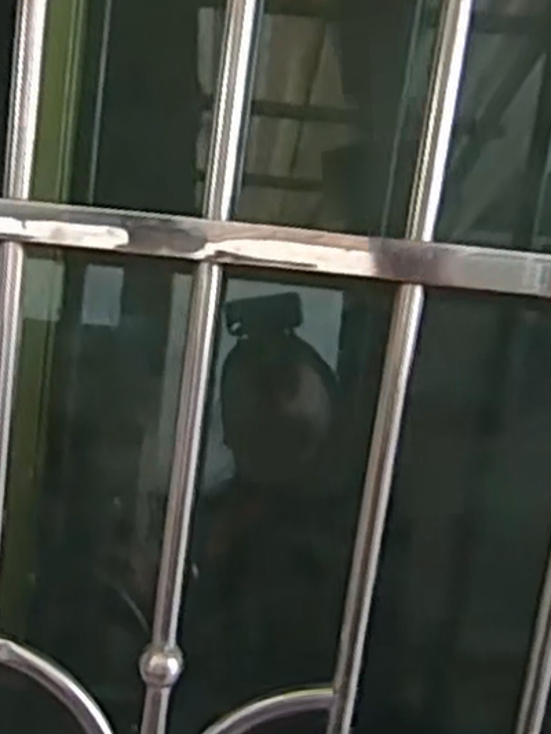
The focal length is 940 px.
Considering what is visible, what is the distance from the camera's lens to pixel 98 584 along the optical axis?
2.425ft

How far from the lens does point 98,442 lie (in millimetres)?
745

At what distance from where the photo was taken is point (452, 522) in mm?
765

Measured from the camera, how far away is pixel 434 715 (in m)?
0.754

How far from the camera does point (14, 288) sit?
53.4 centimetres

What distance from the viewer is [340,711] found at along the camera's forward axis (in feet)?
1.809
